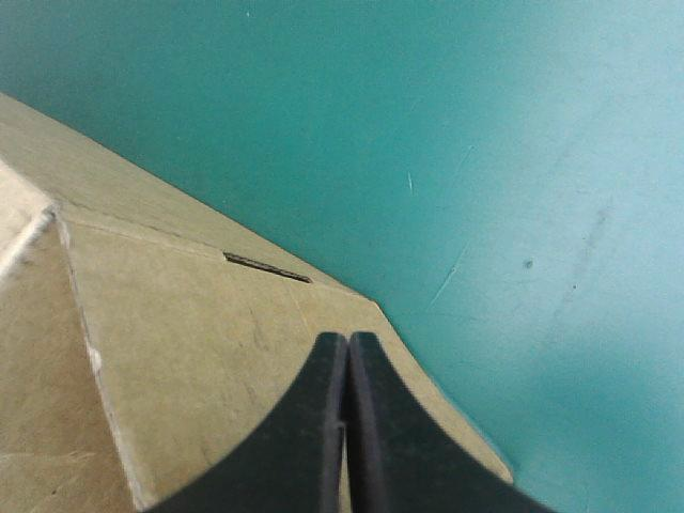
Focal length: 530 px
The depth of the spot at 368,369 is 9.9 cm.
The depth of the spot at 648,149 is 24.3 cm.
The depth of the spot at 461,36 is 29.6 cm.
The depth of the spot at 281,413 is 8.4 cm.
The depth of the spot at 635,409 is 22.5 cm.
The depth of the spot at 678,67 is 24.4 cm.
